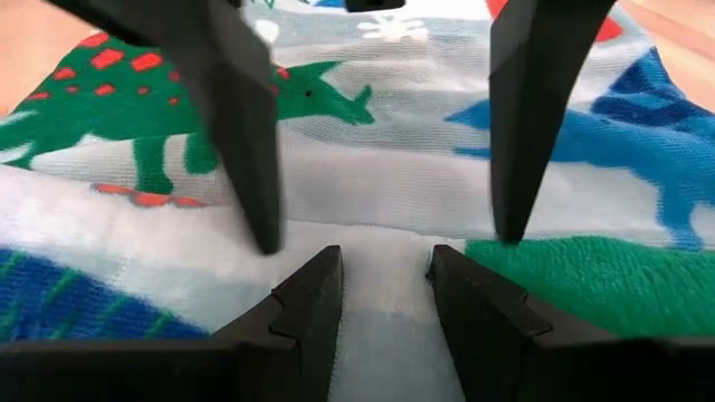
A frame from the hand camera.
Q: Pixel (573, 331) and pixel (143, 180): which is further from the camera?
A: Pixel (143, 180)
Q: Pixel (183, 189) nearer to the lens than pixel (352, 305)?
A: No
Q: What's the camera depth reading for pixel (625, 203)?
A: About 15.1 centimeters
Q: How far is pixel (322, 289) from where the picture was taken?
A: About 7.5 centimeters
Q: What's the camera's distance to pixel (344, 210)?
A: About 14.8 centimeters
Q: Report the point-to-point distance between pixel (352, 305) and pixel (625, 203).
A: About 12.4 centimeters
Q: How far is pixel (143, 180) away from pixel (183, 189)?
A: About 1.7 centimeters
